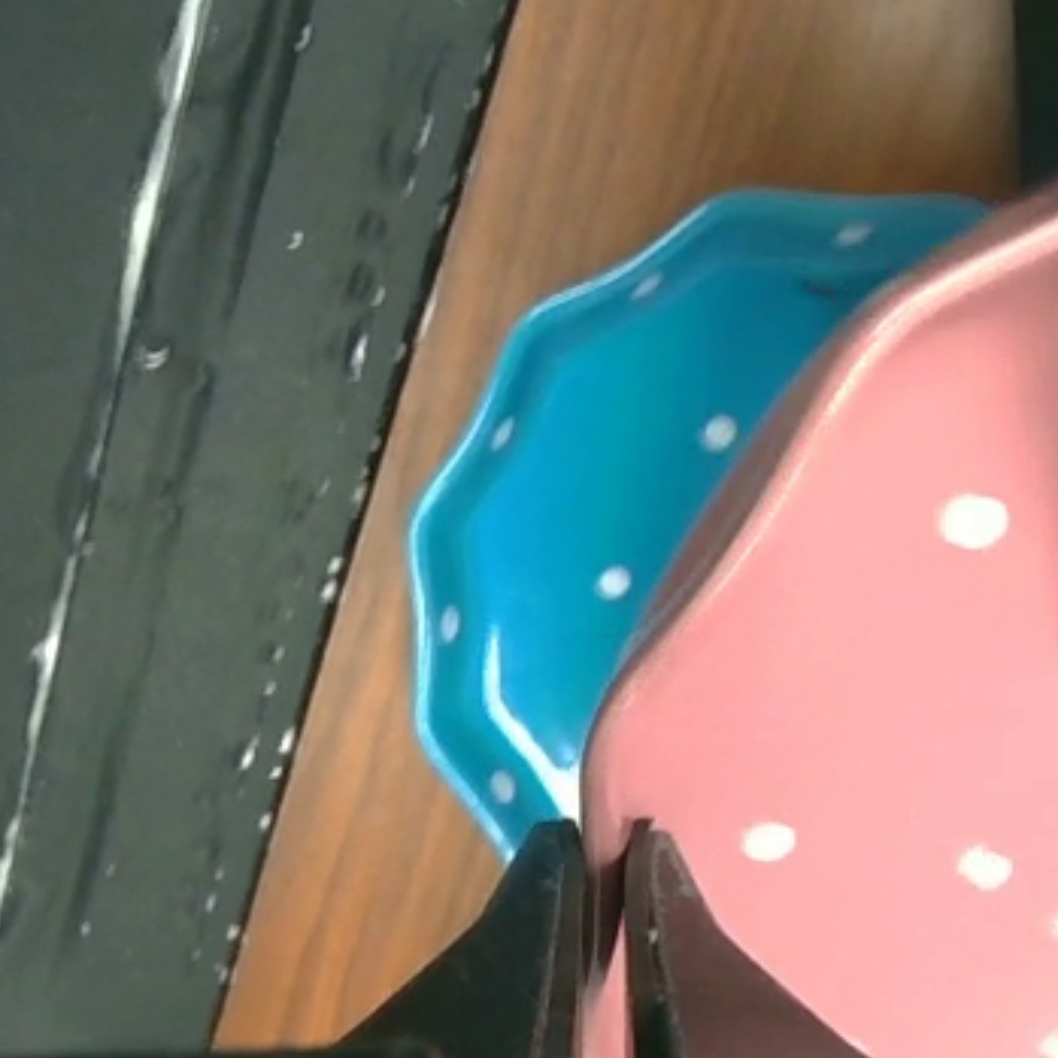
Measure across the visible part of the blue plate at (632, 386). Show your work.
Actual size ≈ 15.1 cm
Edges: (425, 748), (799, 196)
Size in the image = √((799 - 425)² + (748 - 196)²) = 667 px
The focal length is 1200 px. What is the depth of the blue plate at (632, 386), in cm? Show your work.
Distance from the camera = focal length × actual size / size in the image = 1200 × 15.1 / 667 = 27.2 cm
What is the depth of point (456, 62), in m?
0.260
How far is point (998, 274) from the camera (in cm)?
13.4
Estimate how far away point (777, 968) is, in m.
0.179
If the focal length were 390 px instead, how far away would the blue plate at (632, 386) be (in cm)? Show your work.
Distance from the camera = focal length × actual size / size in the image = 390 × 15.1 / 667 = 8.8 cm
